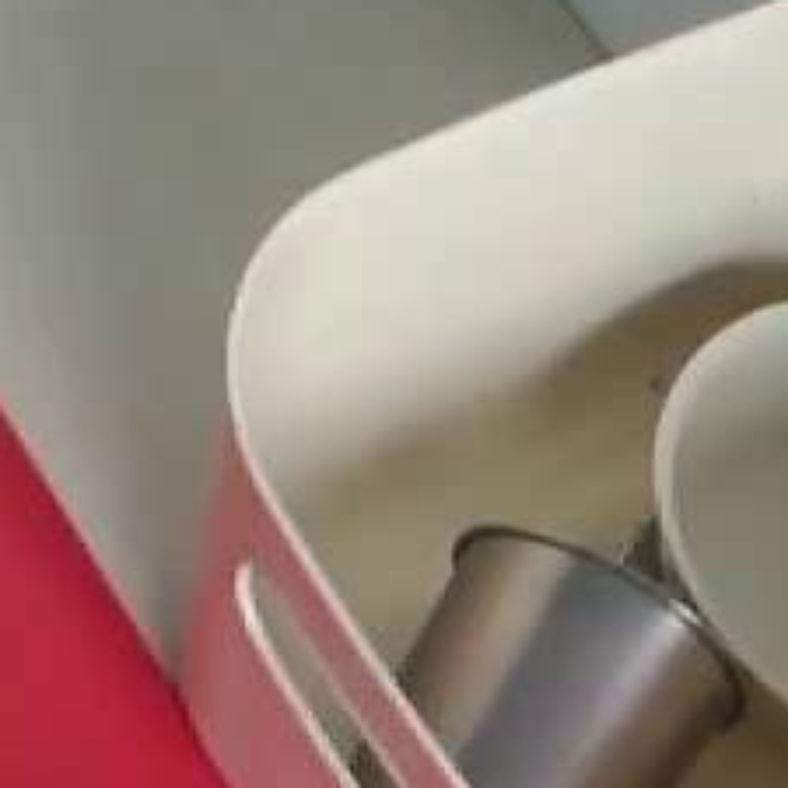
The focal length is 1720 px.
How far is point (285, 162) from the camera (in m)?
0.481
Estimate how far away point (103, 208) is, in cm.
46.0
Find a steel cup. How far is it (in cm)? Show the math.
Location: (565, 695)
Edge pixels: (435, 605), (675, 787)
Size in the image = √((675 − 435)² + (787 − 605)²) = 301 px
True size ≈ 6.6 cm
Depth = focal length × true size / size in the image = 1720 × 6.6 / 301 = 37.7 cm
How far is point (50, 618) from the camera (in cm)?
40.5
